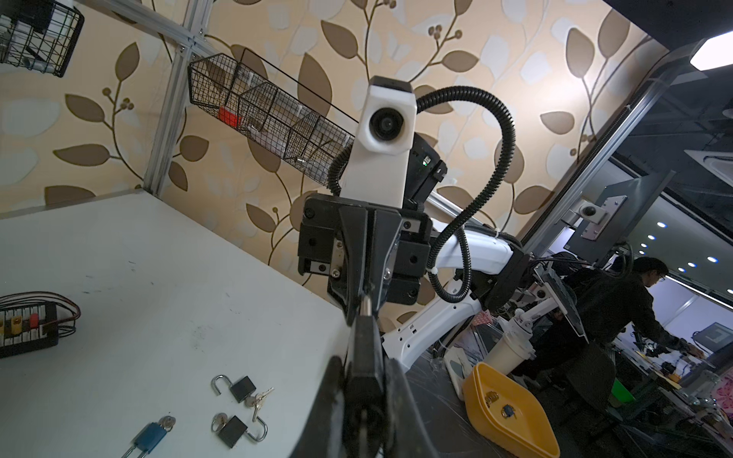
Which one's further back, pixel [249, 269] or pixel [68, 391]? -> pixel [249, 269]
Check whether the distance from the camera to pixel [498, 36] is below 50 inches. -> yes
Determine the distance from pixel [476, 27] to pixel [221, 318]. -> 33 inches
